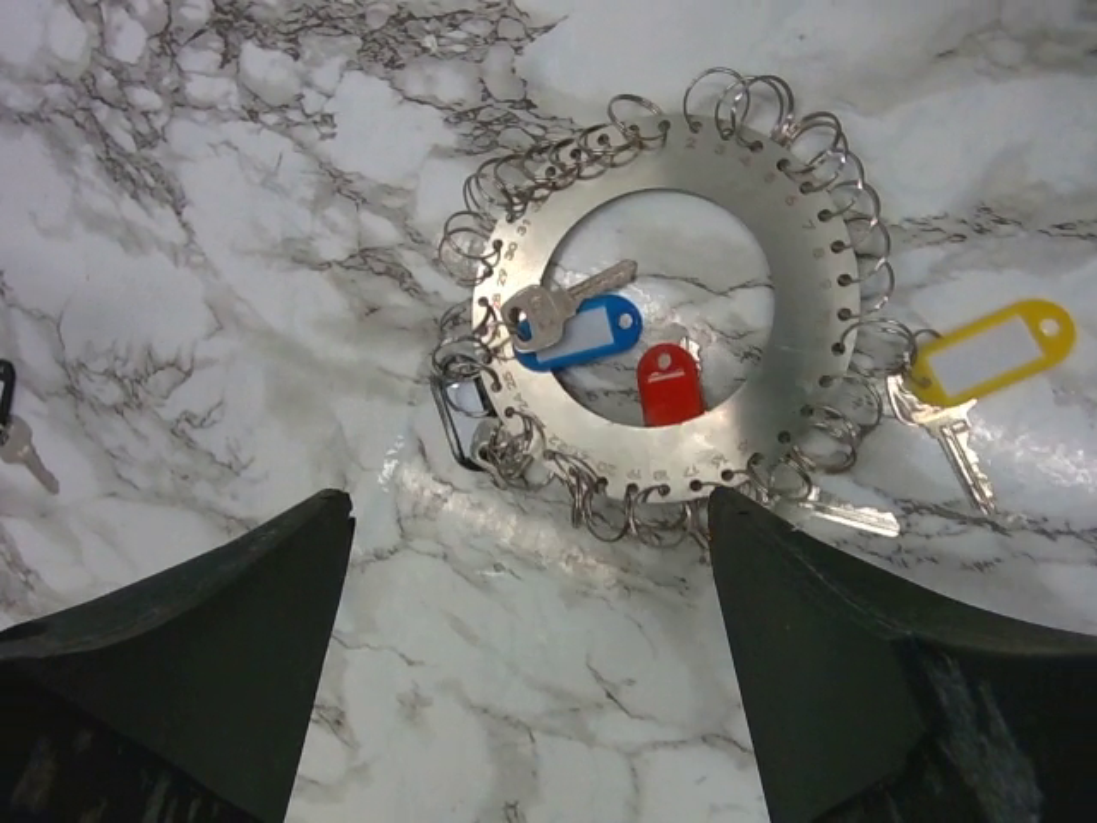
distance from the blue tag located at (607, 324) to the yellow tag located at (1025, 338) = 13.5 centimeters
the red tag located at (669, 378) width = 2.2 centimeters
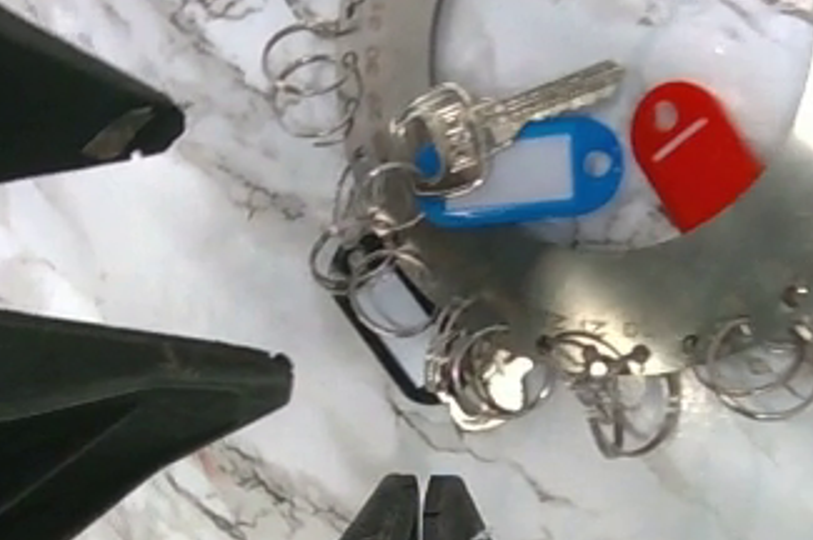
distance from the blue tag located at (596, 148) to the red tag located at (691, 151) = 2.2 centimeters
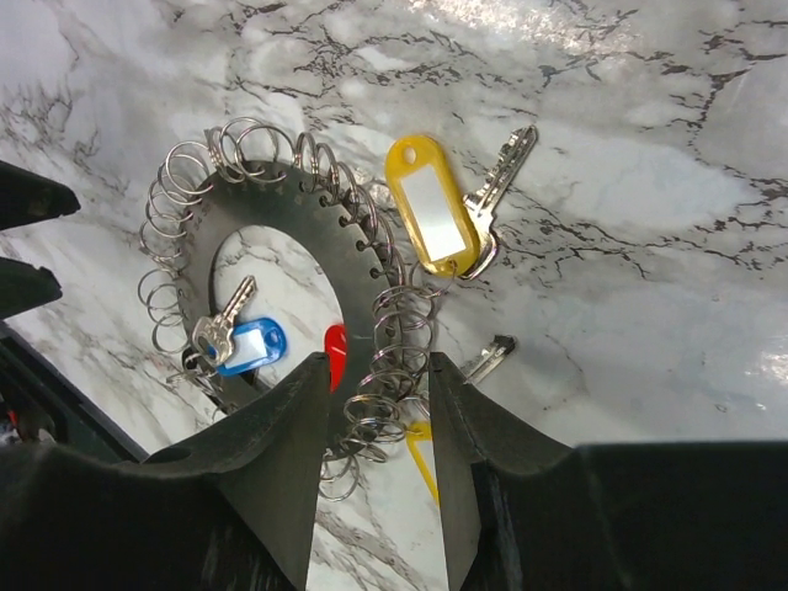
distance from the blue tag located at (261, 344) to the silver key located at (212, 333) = 3.1 centimeters
